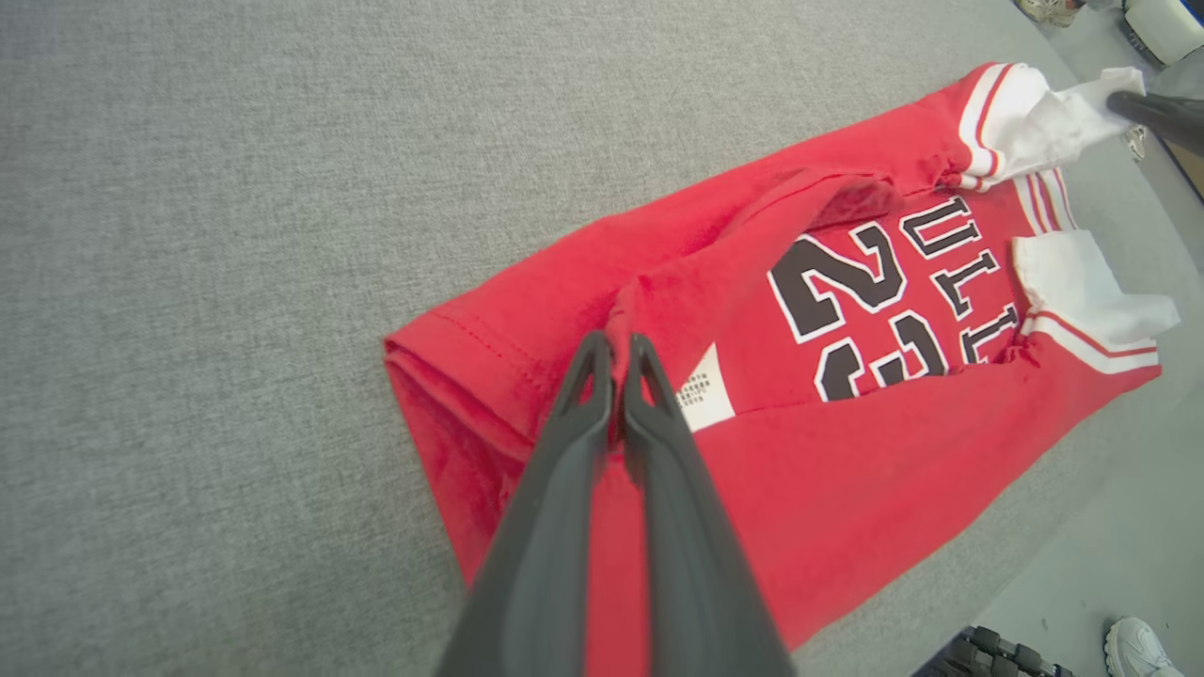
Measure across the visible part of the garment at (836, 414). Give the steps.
Real size ≈ 17.7 cm
Opposite edges: (737, 167), (900, 572)
Size in pixels = √((900 - 737)² + (572 - 167)²) = 437 px
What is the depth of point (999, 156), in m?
0.249
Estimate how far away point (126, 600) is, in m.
0.101
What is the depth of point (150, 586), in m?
0.103
